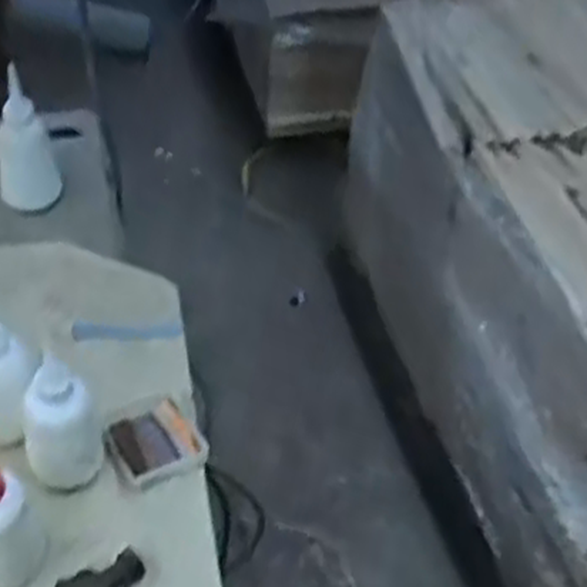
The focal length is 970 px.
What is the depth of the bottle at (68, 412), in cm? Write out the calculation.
Edge pixels: (49, 351), (67, 490)
True size ≈ 11.1 cm
Apparent size = √((67 − 49)² + (490 − 351)²) = 140 px
Distance from the camera = focal length × true size / apparent size = 970 × 11.1 / 140 = 76.9 cm
